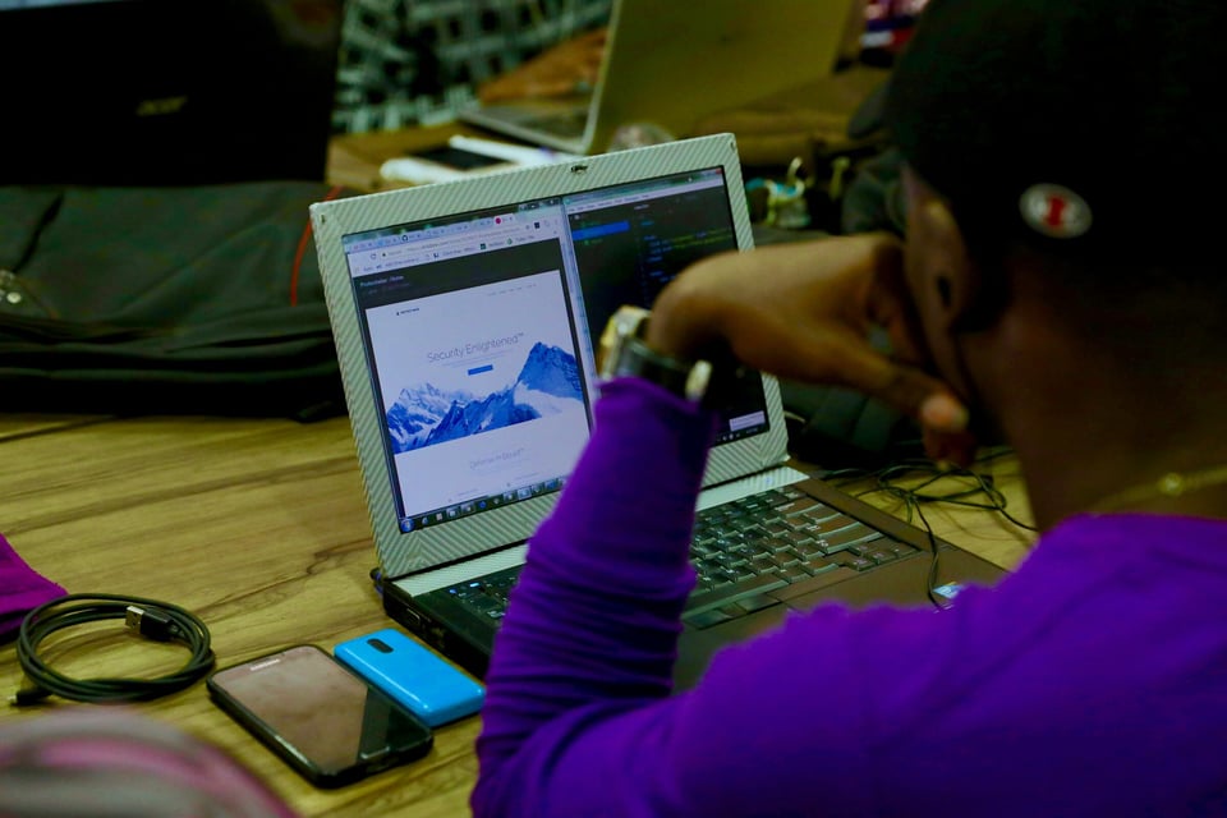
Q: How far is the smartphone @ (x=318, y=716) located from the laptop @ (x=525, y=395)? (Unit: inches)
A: Estimated: 10.5 inches.
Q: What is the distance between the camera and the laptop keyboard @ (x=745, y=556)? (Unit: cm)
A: 135.2 centimeters from the camera.
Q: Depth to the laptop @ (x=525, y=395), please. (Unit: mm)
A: Somewhere near 1368 millimeters.
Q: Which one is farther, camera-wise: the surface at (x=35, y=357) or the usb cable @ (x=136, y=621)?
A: The surface at (x=35, y=357) is more distant.
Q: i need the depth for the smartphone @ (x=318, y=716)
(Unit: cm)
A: I'd say 119.5 centimeters.
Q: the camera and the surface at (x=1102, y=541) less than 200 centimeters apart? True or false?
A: True.
